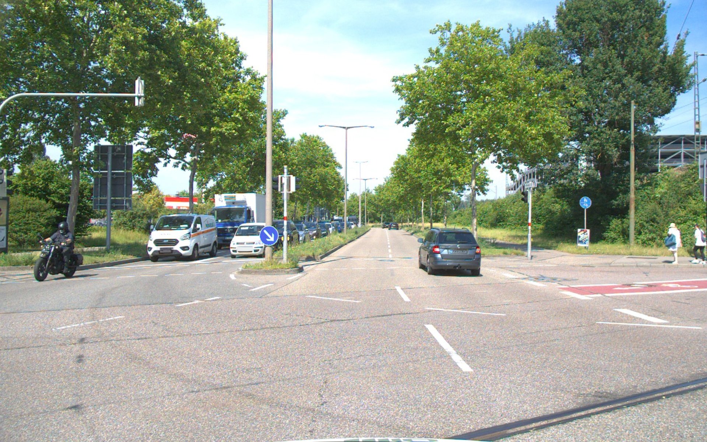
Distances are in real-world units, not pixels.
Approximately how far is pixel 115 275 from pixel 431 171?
36041 mm

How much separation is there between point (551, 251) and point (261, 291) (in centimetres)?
2351

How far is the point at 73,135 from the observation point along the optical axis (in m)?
24.3

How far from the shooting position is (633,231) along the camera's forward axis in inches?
1337

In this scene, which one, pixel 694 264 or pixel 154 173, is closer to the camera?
pixel 694 264

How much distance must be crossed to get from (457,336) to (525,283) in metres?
8.54

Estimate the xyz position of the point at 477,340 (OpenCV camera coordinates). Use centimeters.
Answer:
(158, 157, 797)

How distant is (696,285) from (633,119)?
20724 mm

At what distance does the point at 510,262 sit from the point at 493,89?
9814 mm

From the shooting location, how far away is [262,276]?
17381 mm

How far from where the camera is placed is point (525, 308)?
11.3 m

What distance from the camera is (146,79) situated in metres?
22.7

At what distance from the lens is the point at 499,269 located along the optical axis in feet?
71.1

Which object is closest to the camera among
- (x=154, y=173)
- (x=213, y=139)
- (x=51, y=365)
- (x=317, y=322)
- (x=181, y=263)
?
(x=51, y=365)

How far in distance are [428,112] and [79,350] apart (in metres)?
33.3

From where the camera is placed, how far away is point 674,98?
142 ft

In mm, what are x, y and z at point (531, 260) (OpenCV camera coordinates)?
(7839, 1887, 27069)

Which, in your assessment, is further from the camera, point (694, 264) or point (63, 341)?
point (694, 264)

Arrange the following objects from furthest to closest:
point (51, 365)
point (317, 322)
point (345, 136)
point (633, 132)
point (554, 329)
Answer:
point (345, 136)
point (633, 132)
point (317, 322)
point (554, 329)
point (51, 365)

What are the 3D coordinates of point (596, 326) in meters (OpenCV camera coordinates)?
(3.69, 1.62, 9.24)

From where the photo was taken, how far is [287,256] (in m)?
22.1

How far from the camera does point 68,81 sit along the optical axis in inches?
894
